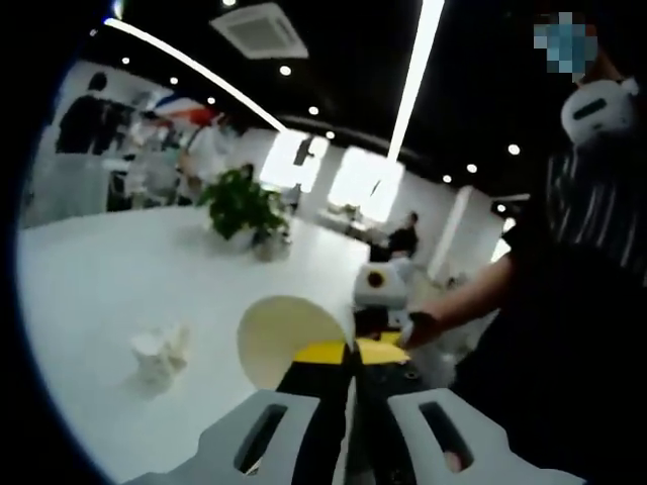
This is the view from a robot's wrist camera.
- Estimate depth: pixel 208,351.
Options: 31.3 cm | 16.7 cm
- 31.3 cm
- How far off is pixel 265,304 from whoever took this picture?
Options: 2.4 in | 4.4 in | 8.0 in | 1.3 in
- 4.4 in
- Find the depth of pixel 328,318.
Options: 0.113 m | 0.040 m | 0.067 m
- 0.113 m
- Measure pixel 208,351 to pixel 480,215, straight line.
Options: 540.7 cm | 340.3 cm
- 540.7 cm
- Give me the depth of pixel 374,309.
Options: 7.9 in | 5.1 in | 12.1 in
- 12.1 in
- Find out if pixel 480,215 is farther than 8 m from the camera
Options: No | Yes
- No
